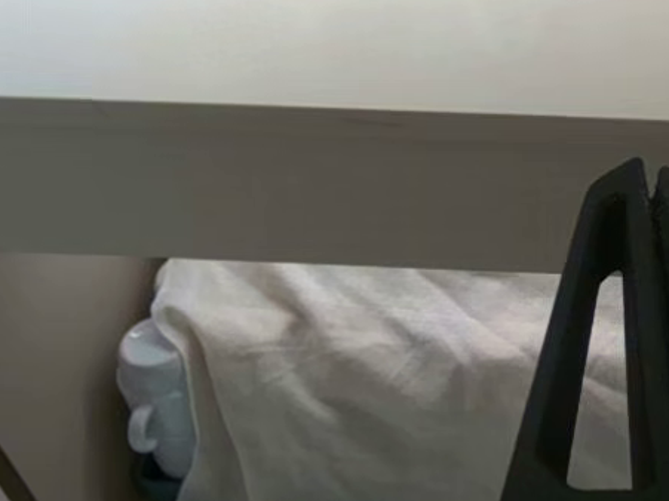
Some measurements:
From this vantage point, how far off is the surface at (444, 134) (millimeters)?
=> Its depth is about 429 millimeters.
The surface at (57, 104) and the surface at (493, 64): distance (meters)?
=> I get 0.196 meters.
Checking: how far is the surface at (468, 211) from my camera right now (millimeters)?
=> 458 millimeters, roughly.
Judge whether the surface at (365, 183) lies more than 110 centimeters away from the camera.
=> Nope
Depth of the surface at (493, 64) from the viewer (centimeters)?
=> It's about 44.4 centimeters away.
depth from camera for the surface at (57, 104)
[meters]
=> It's 0.472 meters away.
